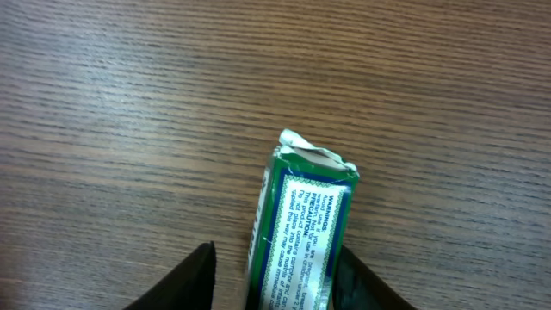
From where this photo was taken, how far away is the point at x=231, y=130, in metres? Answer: 0.114 metres
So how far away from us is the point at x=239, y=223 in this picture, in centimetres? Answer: 11.4 centimetres
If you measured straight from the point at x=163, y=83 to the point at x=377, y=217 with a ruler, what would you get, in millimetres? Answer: 103 millimetres
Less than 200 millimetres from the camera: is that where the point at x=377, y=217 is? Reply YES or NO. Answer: YES
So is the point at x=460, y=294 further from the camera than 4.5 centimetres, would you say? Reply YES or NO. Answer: YES
